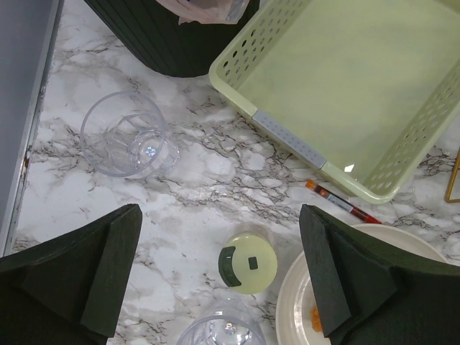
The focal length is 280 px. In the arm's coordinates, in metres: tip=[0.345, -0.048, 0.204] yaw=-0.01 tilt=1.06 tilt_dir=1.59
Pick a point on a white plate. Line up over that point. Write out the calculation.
White plate: at (296, 298)
Where the gripper would land: (236, 221)
Offset right in the picture ≈ 0.066 m
Offset up in the picture ≈ -0.085 m
Picture right, in the arm's axes = (cos(yaw), sin(yaw)) = (cos(-0.01), sin(-0.01)) = (1.000, -0.010)
Picture up, in the arm's axes = (-sin(yaw), cos(yaw)) = (0.010, 1.000)
Move = offset right * picture right + offset up * picture up = 0.066 * (1.000, -0.010) + (-0.085) * (0.010, 1.000) = (0.065, -0.086) m
New position = tip + move = (0.345, -0.048) + (0.065, -0.086) = (0.410, -0.134) m
Length of the move = sqrt(0.065^2 + (-0.086)^2) = 0.108 m
Lined up already (within 0.02 m)? 0.108 >= 0.02, so no
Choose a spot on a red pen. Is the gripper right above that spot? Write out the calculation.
Red pen: at (312, 185)
Where the gripper would land: (236, 221)
Offset right in the picture ≈ 0.090 m
Offset up in the picture ≈ 0.041 m
Picture right, in the arm's axes = (cos(yaw), sin(yaw)) = (cos(-0.01), sin(-0.01)) = (1.000, -0.010)
Picture up, in the arm's axes = (-sin(yaw), cos(yaw)) = (0.010, 1.000)
Move = offset right * picture right + offset up * picture up = 0.090 * (1.000, -0.010) + 0.041 * (0.010, 1.000) = (0.090, 0.040) m
New position = tip + move = (0.345, -0.048) + (0.090, 0.040) = (0.435, -0.008) m
Length of the move = sqrt(0.090^2 + 0.040^2) = 0.098 m
Lined up (within 0.02 m)? 0.098 >= 0.02, so no
